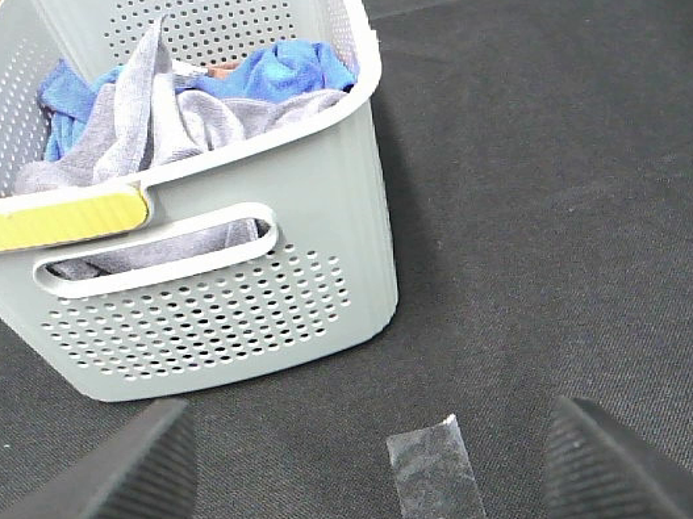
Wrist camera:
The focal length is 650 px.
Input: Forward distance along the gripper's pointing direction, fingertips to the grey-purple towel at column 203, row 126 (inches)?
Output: 13.8 inches.
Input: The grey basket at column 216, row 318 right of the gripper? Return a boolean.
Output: False
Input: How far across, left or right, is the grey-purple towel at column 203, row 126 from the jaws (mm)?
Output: Left: 108 millimeters.
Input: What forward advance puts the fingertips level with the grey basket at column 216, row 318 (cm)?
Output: 23.9 centimeters.
